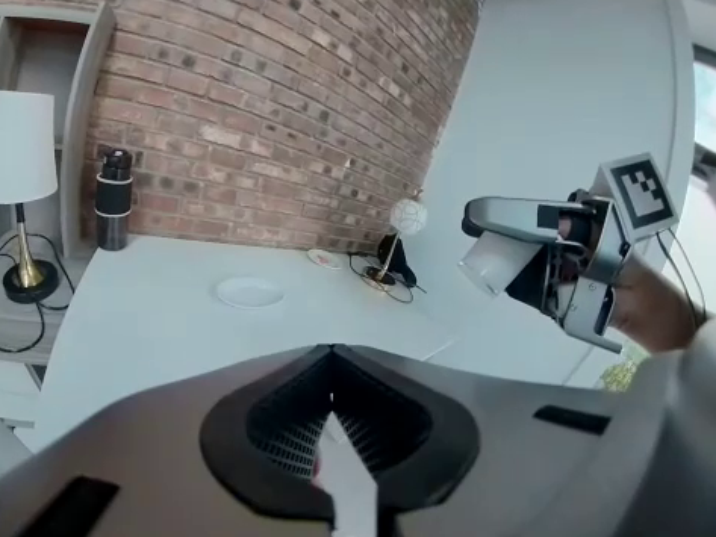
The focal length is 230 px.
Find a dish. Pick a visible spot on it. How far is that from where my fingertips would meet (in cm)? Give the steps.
Where the fingertips would meet: at (345, 342), depth ~ 11.0 cm
Dish: at (252, 294), depth ~ 56.0 cm
Ahead = object depth - fingertip depth = 56.0 - 11.0 = 45.0 cm
Right of the fingertips ~ -20.6 cm
Down from the fingertips ~ 9.3 cm
Straight-line distance = sqrt(ahead**2 + right**2 + down**2) = sqrt(45.0**2 + (-20.6)**2 + 9.3**2) = 50.4 cm
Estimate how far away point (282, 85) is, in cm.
63.0
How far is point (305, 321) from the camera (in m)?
0.55
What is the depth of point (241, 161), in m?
0.67
